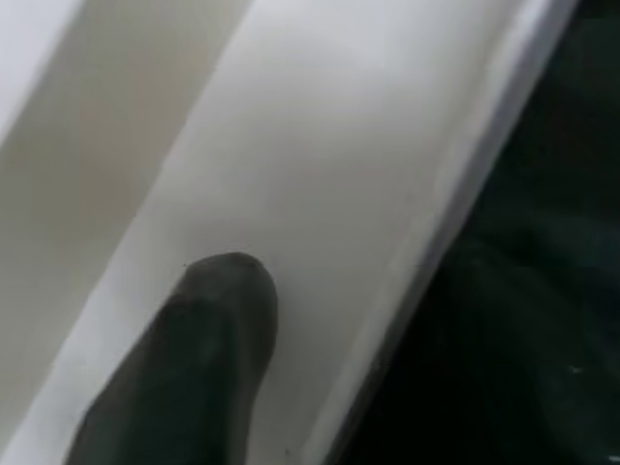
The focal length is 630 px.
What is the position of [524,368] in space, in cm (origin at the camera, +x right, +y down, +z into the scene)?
(2.2, 1.4, 6.5)

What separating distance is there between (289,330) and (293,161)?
0.110 feet

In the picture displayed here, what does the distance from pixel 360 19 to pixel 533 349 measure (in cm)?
7.5

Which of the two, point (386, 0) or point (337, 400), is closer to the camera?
point (337, 400)

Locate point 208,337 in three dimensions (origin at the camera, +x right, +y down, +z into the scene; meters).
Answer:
(-0.011, 0.011, 0.069)

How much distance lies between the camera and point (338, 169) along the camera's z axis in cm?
12.2

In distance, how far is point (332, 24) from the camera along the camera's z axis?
0.120m

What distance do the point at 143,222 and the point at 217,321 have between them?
2.30 inches

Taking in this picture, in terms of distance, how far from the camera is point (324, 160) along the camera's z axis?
0.402 ft

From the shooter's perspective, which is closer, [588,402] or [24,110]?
[588,402]

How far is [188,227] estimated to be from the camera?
0.401 feet

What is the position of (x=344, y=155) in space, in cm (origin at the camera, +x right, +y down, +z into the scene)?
(0.7, -1.5, 12.1)

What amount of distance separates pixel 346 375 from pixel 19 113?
0.215 ft

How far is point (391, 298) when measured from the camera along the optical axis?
81 millimetres

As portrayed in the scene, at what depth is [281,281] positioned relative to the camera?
4.67 inches

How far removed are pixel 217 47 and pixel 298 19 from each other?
0.016 meters

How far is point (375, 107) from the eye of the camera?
0.117 metres

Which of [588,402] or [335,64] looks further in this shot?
[335,64]

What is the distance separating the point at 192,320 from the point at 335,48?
68 millimetres

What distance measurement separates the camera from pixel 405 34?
115 mm

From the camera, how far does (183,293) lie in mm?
77
